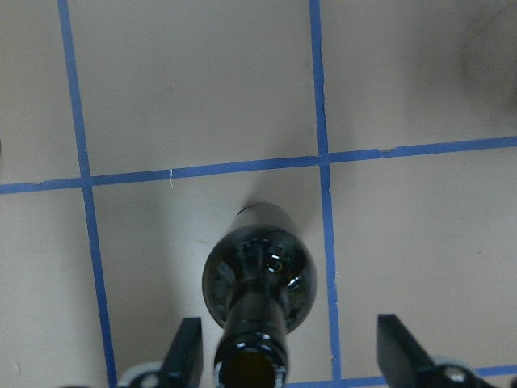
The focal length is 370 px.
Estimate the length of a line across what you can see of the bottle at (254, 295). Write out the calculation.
Physical size ≈ 6.7 cm
Edge pixels: (203, 295), (314, 295)
Size in the image = 314 − 203 = 111 px
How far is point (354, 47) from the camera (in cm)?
35.8
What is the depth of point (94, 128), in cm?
37.2
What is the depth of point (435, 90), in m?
0.36
